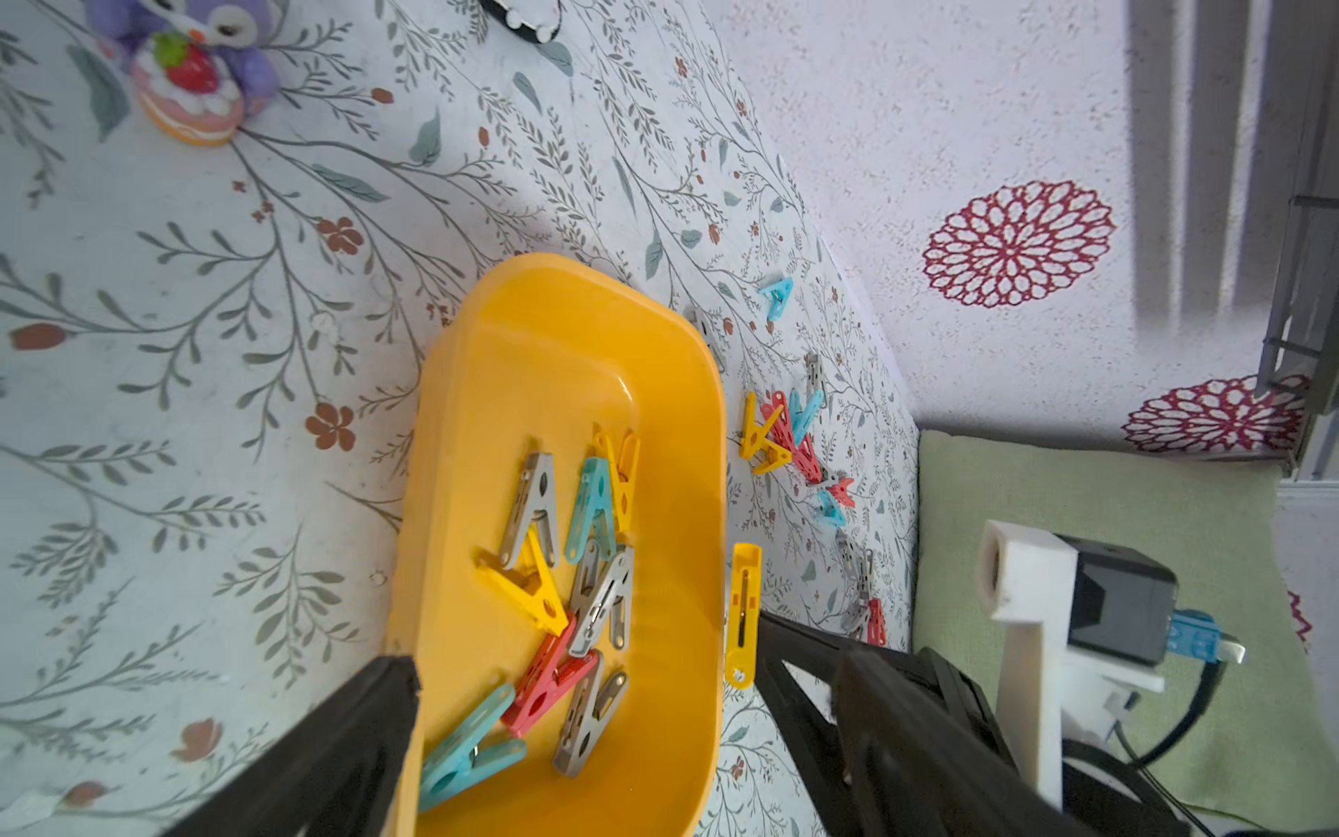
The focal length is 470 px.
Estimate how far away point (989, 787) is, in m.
0.06
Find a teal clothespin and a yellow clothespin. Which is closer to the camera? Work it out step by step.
Teal clothespin: pixel (457, 768), depth ≈ 19.9 cm
Yellow clothespin: pixel (755, 440), depth ≈ 40.2 cm
Comparison: 19.9 < 40.2
Closer to the camera: teal clothespin
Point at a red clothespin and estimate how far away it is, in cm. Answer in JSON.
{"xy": [555, 669], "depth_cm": 24.1}
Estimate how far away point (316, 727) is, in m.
0.07
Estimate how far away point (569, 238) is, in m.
0.29
